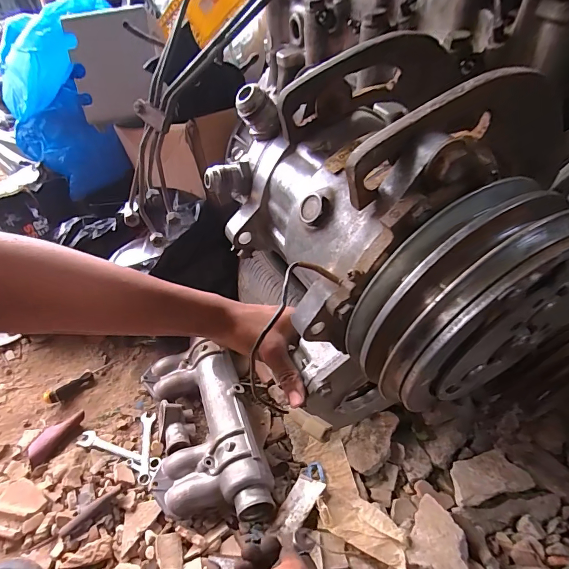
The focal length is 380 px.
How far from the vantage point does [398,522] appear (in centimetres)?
51.7

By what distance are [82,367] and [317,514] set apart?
22.39 inches

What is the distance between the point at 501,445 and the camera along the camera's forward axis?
0.607 meters

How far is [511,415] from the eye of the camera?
64.8cm

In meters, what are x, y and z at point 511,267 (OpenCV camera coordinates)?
(0.089, -0.006, 0.158)

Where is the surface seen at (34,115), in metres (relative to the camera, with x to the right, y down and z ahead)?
(-0.657, -0.442, 0.974)

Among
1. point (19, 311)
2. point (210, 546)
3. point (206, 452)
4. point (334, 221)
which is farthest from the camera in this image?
point (206, 452)

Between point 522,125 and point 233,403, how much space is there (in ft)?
1.642

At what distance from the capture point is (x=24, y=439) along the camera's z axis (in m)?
0.637

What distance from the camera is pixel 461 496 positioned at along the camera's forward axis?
20.43 inches

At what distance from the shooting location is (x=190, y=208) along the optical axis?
2.716 ft

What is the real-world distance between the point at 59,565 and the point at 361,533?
1.384 feet

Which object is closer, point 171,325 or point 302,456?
point 171,325

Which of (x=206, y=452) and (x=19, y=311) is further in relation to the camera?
(x=206, y=452)

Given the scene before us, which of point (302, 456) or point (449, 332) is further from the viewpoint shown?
point (302, 456)

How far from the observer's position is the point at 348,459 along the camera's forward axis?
57.7cm

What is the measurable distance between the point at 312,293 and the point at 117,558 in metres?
0.524

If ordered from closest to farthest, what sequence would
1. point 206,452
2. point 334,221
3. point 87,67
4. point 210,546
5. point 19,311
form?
1. point 334,221
2. point 19,311
3. point 210,546
4. point 206,452
5. point 87,67

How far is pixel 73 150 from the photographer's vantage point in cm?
102.9

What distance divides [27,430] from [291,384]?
0.602 metres

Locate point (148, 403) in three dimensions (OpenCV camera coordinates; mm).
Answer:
(-265, 231, 694)

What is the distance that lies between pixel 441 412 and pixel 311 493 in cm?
26.5

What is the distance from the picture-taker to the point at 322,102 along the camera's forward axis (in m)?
0.235
